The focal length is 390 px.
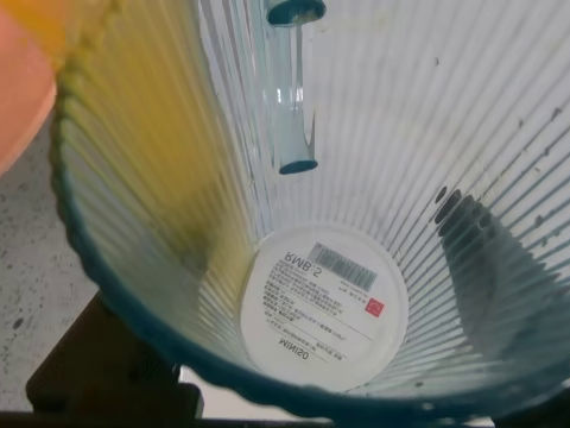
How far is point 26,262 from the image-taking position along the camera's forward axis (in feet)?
0.684

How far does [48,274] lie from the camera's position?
0.746 feet

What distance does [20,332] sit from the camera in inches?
8.48

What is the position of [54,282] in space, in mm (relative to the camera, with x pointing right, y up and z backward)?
(-141, -42, -235)

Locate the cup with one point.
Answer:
(388, 202)

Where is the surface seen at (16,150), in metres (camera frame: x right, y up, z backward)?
(-0.066, 0.016, -0.095)

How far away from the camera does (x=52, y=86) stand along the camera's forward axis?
10.3cm

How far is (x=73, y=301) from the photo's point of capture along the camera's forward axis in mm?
258

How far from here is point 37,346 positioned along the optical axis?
0.232 meters

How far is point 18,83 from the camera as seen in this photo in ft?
0.330

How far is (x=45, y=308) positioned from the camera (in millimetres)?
232
